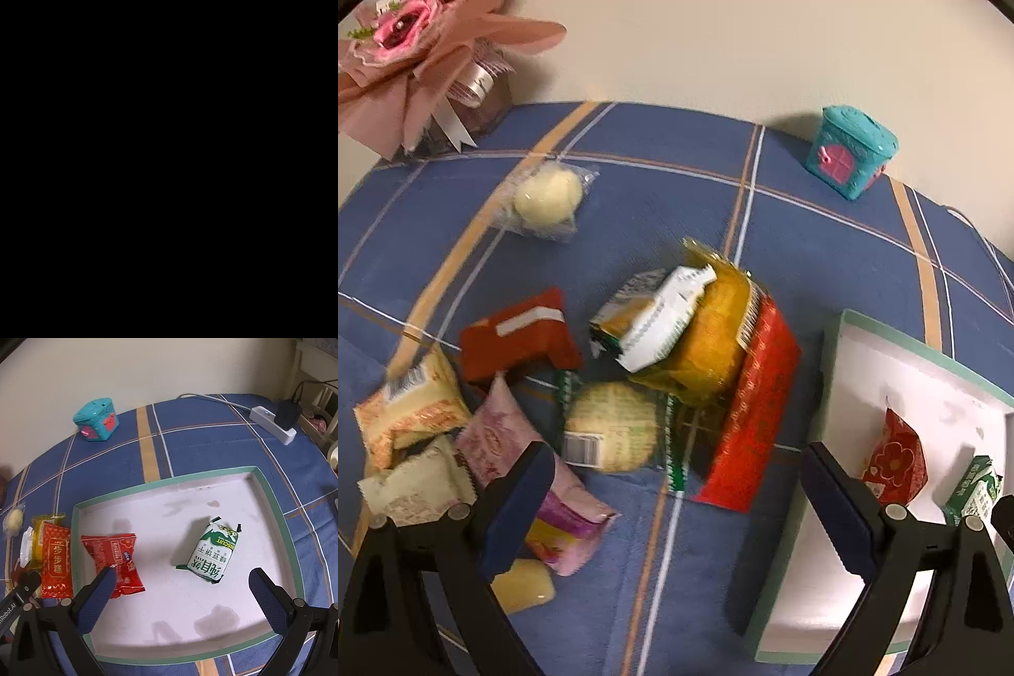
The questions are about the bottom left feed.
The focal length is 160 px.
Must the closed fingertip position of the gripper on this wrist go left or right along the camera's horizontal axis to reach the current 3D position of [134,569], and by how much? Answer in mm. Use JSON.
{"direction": "left", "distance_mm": 53}

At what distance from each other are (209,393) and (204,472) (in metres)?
0.34

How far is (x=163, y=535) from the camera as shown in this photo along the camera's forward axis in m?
0.21

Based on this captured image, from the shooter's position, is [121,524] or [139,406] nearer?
[121,524]

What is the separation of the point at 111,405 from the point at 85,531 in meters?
0.27

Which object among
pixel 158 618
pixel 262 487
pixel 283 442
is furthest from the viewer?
pixel 283 442

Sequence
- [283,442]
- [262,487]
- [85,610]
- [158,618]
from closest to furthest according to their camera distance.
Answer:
[85,610]
[158,618]
[262,487]
[283,442]

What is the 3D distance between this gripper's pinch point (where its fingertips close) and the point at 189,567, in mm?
48

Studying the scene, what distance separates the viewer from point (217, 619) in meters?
0.15

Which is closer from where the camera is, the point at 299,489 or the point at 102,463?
the point at 299,489

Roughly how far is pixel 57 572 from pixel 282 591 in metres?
0.27

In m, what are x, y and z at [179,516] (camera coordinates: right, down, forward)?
(0.015, 0.014, 0.222)

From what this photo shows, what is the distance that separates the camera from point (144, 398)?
36.2 centimetres

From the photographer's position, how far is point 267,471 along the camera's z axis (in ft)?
0.78

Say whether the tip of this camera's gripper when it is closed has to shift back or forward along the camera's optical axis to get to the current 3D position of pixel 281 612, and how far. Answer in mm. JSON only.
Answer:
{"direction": "back", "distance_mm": 74}

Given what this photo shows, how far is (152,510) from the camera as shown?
0.23 meters

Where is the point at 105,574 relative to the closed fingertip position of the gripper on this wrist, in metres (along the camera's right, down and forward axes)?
(-0.051, -0.007, -0.038)

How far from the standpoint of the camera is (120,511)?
0.24 m

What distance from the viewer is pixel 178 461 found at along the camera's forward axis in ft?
0.87

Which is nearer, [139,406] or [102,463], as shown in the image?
[102,463]

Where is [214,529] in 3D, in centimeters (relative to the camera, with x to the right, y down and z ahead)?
(5.2, 2.6, 17.8)

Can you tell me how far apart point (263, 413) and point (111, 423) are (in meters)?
0.35

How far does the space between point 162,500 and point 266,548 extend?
0.17 m

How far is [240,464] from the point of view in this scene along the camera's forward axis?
251 mm

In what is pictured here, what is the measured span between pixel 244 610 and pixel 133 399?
508 mm

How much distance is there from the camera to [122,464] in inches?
11.08

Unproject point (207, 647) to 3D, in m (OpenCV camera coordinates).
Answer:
(0.044, 0.172, 0.136)
